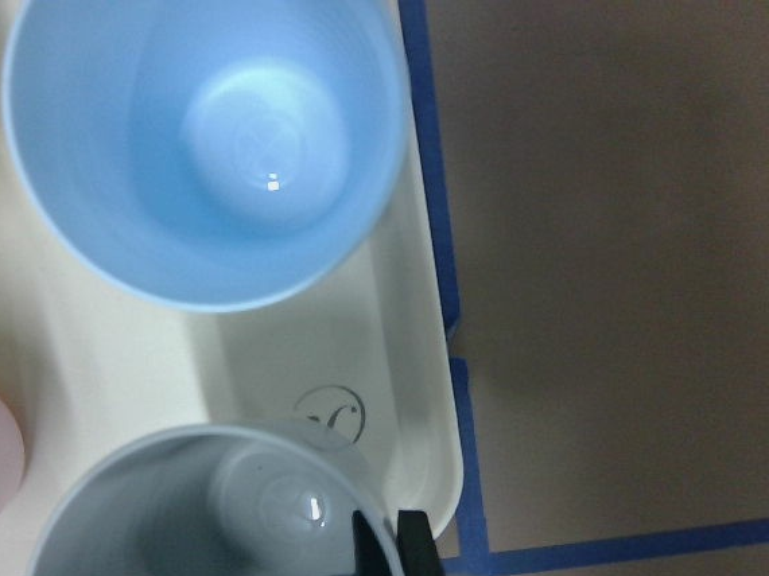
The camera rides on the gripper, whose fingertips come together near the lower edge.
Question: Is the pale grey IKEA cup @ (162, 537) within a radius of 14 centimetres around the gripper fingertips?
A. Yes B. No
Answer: A. Yes

